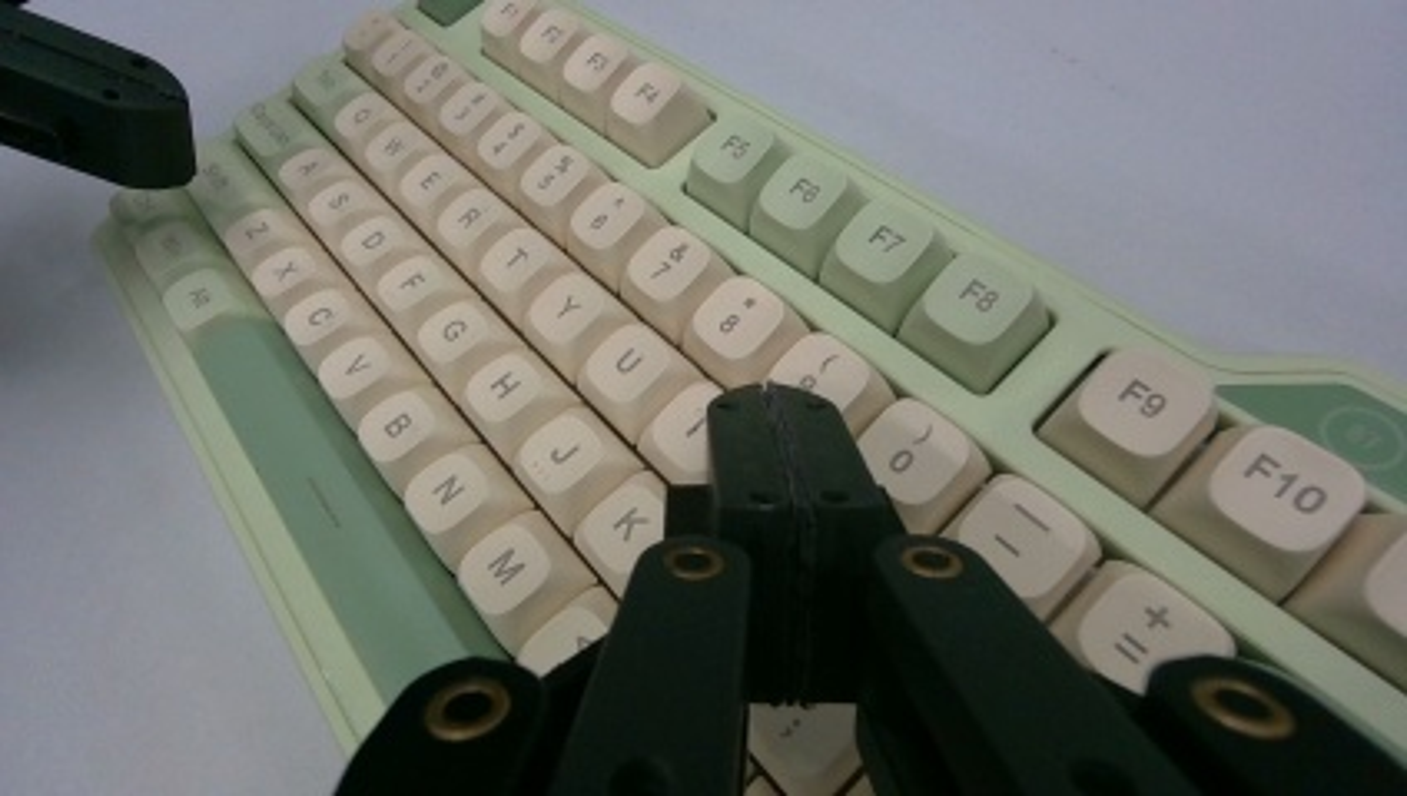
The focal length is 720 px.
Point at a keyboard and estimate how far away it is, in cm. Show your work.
Location: (506, 240)
Edges: (156, 372), (1390, 383)
Span in pixels = √((1390 − 156)² + (383 − 372)²) = 1234 px
Physical span ≈ 23.4 cm
Distance = focal length × physical span ÷ span in pixels = 720 × 23.4 ÷ 1234 = 13.7 cm
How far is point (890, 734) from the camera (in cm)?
6.7
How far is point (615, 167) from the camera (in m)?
0.16
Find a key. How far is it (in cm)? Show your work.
Location: (1269, 495)
Edges: (1220, 559), (1303, 443)
Span in pixels = √((1303 − 1220)² + (559 − 443)²) = 143 px
Physical span ≈ 1.8 cm
Distance = focal length × physical span ÷ span in pixels = 720 × 1.8 ÷ 143 = 9.1 cm
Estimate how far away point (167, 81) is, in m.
0.15
